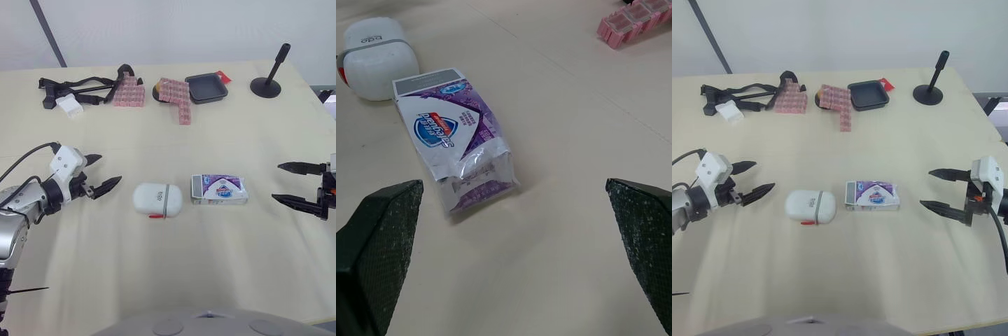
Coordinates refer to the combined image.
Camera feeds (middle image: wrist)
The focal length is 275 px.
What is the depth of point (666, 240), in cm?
6.9
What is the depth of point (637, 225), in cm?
8.3
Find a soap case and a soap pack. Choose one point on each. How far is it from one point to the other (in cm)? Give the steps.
Soap case: at (376, 58), depth ~ 23.6 cm
Soap pack: at (457, 138), depth ~ 18.0 cm
Offset across the image ~ 10.8 cm
Depth offset = 23.6 - 18.0 = 5.6 cm
Total distance = sqrt(offset across the image**2 + depth offset**2) = sqrt(10.8**2 + 5.6**2) = 12.2 cm
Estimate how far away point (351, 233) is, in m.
0.062
